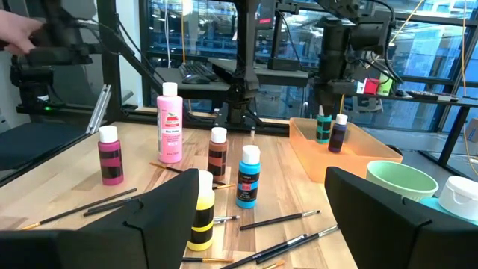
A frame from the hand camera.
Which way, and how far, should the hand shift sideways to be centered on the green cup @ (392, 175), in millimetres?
That's 207 mm to the right.
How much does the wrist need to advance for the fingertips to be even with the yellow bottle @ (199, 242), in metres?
0.136 m in the pointing direction.
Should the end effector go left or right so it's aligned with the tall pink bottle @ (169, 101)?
Left!
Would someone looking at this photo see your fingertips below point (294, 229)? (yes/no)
No.
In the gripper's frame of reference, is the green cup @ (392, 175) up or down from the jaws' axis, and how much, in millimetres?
The TCP, moving up or down in the gripper's own frame to center on the green cup @ (392, 175), needs to go 124 mm down.
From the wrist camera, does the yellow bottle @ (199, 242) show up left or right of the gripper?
Going by the photo, left.
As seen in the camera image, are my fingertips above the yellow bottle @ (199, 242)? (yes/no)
Yes.
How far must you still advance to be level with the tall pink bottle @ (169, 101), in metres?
Roughly 0.364 m.
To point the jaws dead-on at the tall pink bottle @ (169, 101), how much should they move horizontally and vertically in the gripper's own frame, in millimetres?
You'd move 153 mm to the left and 49 mm down.
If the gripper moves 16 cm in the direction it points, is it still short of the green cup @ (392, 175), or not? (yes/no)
yes
